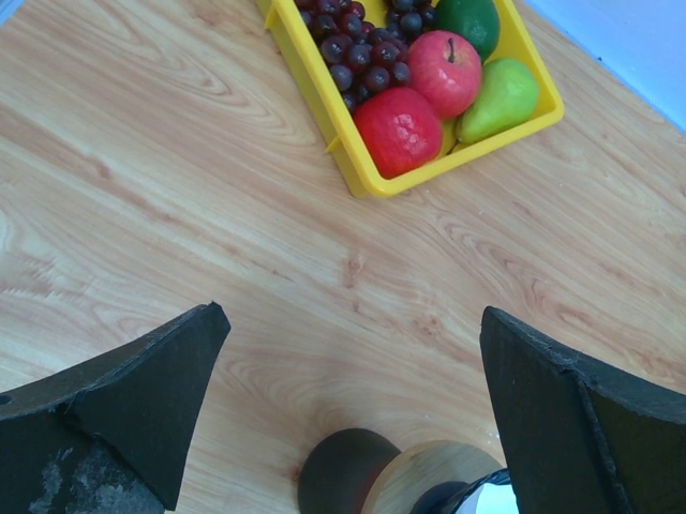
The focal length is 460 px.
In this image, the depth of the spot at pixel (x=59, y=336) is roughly 316mm.
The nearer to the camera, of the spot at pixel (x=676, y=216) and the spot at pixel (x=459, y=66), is the spot at pixel (x=459, y=66).
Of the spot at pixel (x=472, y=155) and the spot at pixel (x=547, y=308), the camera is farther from the spot at pixel (x=547, y=308).
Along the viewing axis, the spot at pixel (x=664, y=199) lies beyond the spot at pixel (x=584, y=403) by 508mm.
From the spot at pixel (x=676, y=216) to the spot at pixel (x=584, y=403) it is 649mm.
